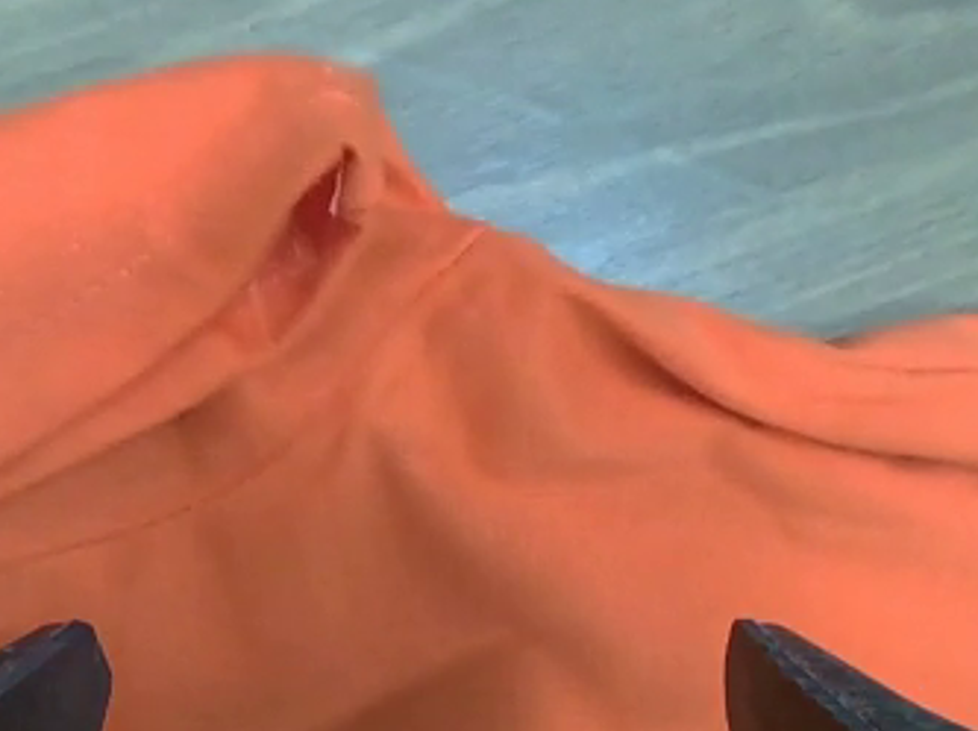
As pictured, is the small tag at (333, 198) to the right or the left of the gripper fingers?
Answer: Left
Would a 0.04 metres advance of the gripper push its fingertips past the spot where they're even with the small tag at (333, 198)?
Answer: No
